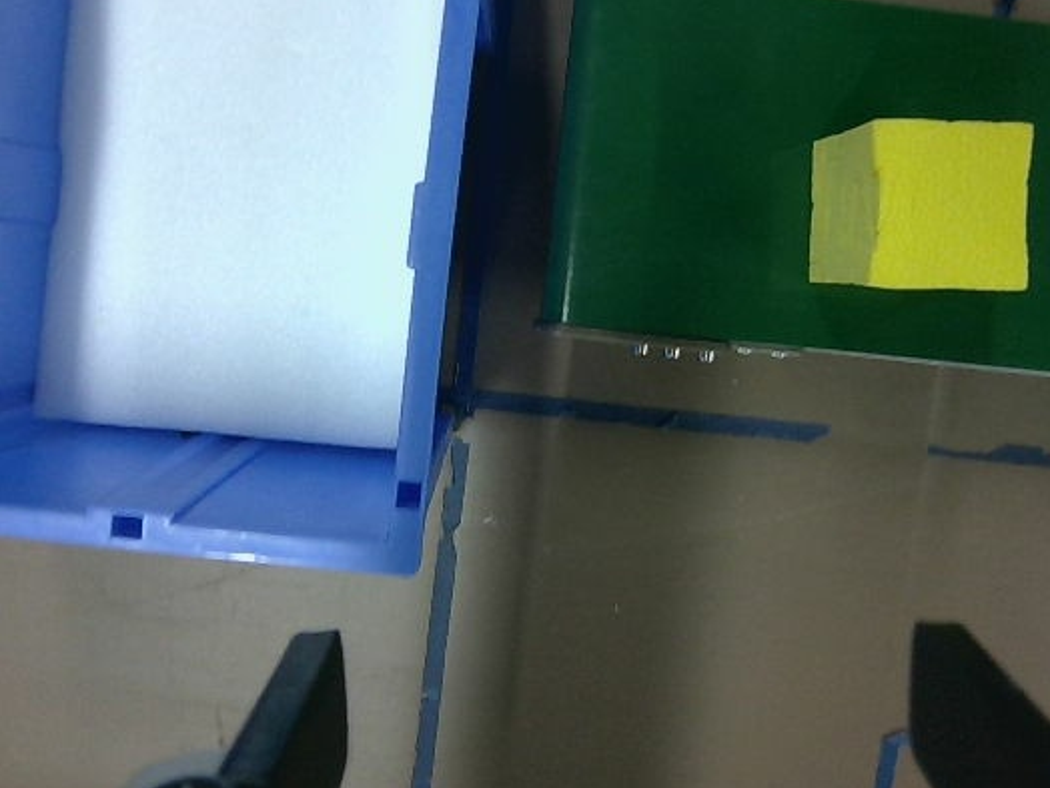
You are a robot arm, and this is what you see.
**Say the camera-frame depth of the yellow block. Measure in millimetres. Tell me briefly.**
Close to 321 mm.

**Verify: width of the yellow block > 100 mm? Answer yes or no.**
no

